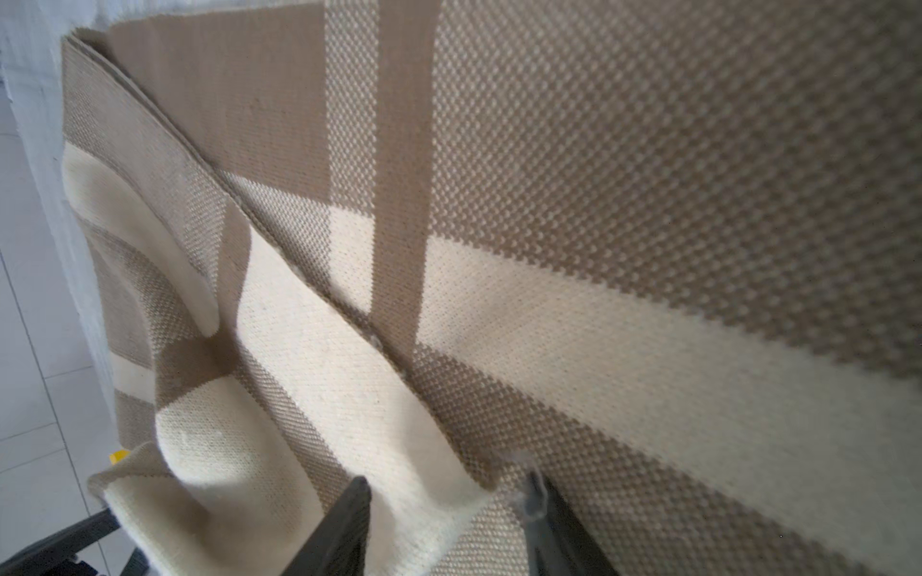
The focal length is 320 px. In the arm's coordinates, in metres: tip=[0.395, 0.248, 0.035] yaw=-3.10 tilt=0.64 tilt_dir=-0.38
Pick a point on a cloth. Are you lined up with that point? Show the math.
Cloth: pixel (475, 241)
Spot straight below the gripper: (452, 482)
Offset right in the picture ≈ 0.006 m
Offset up in the picture ≈ 0.066 m
Picture right, in the arm's axes = (cos(yaw), sin(yaw)) = (cos(-3.10), sin(-3.10)) = (-0.999, -0.042)
Picture up, in the arm's axes = (-sin(yaw), cos(yaw)) = (0.042, -0.999)
Move = offset right * picture right + offset up * picture up = 0.006 * (-0.999, -0.042) + 0.066 * (0.042, -0.999) = (-0.003, -0.066) m
New position = tip + move = (0.395, 0.248) + (-0.003, -0.066) = (0.392, 0.182) m
Length of the move = sqrt((-0.003)^2 + (-0.066)^2) = 0.066 m
Lined up (within 0.02 m)? 0.066 >= 0.02, so no
